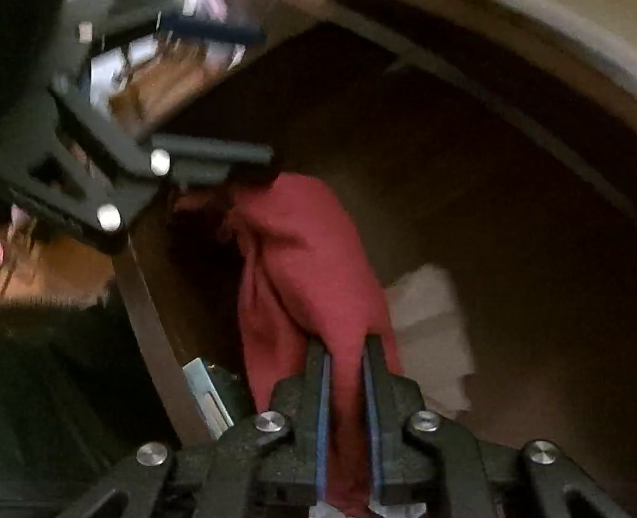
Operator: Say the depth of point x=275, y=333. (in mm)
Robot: about 125 millimetres
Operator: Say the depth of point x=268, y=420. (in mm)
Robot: about 77 millimetres
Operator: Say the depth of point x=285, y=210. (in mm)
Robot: about 139 millimetres
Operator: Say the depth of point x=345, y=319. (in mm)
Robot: about 110 millimetres
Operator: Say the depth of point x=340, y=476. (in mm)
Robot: about 93 millimetres
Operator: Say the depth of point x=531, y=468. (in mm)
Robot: about 58 millimetres
